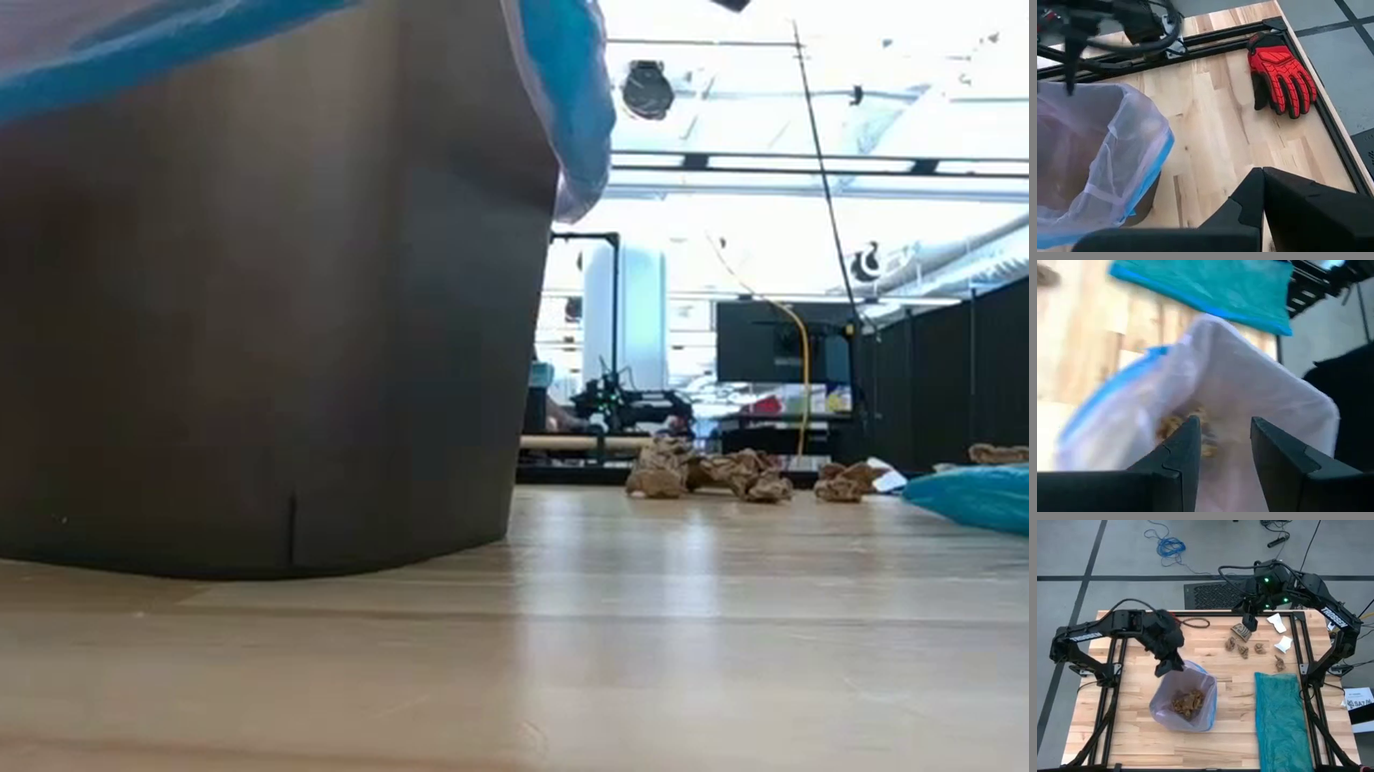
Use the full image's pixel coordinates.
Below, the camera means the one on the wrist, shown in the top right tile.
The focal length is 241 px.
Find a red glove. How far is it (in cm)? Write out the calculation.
Pixel: (1283, 70)
Endpoints: (1252, 79), (1307, 71)
Size in the image = √((1307 − 1252)² + (79 − 71)²) = 56 px
True size ≈ 13.8 cm
Distance = focal length × true size ÷ size in the image = 241 × 13.8 ÷ 56 = 59.4 cm
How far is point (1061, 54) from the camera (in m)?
0.574
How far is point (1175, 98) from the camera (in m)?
0.622
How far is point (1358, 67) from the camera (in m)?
1.648
